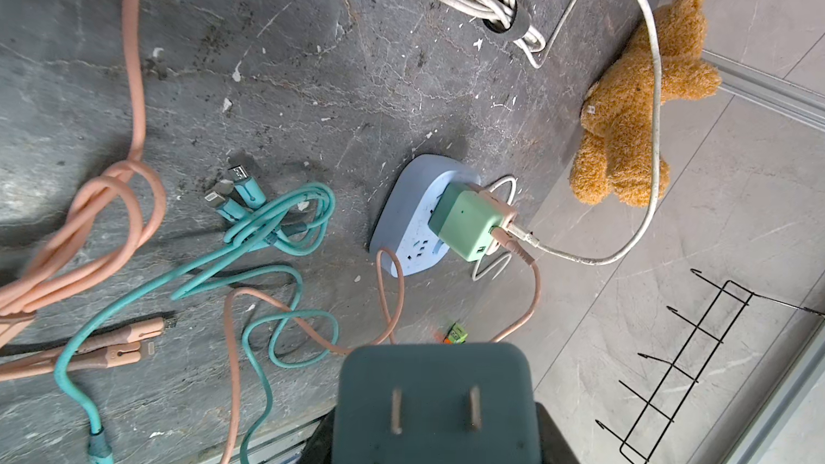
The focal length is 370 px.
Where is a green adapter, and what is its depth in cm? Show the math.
Location: (462, 221)
Edges: (437, 204), (491, 238)
Size in pixels = √((491 - 437)² + (238 - 204)²) = 64 px
Real size ≈ 4.9 cm
Distance = focal length · real size / size in pixels = 370 · 4.9 / 64 = 28.3 cm
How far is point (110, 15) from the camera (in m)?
0.113
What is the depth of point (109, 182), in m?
0.125
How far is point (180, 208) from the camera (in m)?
0.162
